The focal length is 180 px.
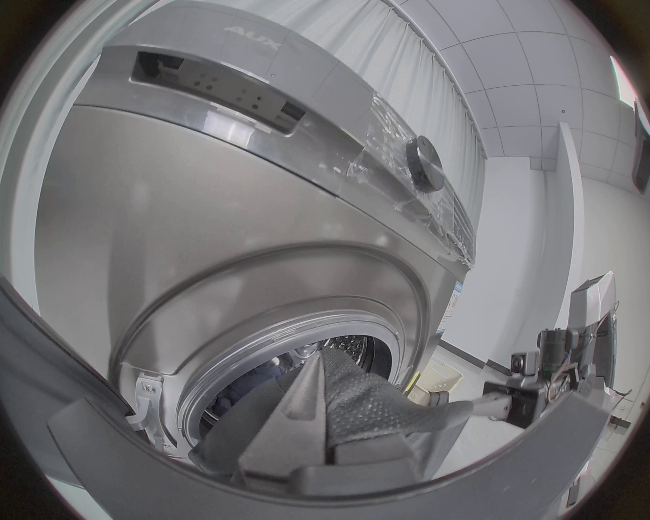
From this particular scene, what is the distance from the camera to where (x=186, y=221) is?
8.1 centimetres

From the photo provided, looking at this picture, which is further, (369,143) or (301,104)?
(369,143)

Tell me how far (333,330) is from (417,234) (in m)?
0.132

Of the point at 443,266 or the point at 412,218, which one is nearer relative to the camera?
the point at 412,218

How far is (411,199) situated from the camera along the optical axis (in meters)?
0.154

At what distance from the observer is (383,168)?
12.6 cm

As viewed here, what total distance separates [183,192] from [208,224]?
0.023 metres

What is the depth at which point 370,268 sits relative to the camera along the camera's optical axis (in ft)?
0.542

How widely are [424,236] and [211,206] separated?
0.203m

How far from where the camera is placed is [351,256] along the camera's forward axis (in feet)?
0.494

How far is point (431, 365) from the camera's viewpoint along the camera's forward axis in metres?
0.768

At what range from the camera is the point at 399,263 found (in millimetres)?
179

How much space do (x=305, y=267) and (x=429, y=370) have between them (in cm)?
104.4

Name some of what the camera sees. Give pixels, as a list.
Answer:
- cloth (380, 406)

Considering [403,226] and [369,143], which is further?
[403,226]

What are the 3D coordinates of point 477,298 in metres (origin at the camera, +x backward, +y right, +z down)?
(-1.780, 1.973, 0.502)

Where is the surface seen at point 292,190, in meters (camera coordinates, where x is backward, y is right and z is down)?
(-0.105, -0.019, -0.043)

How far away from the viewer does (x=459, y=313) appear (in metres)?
1.920
